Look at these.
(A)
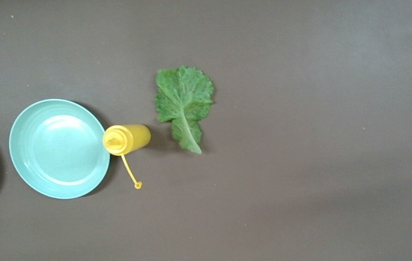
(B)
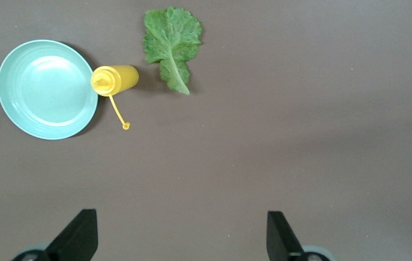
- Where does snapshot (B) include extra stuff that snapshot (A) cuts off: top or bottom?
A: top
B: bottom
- B
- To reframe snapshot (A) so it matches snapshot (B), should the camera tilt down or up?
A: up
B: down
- B
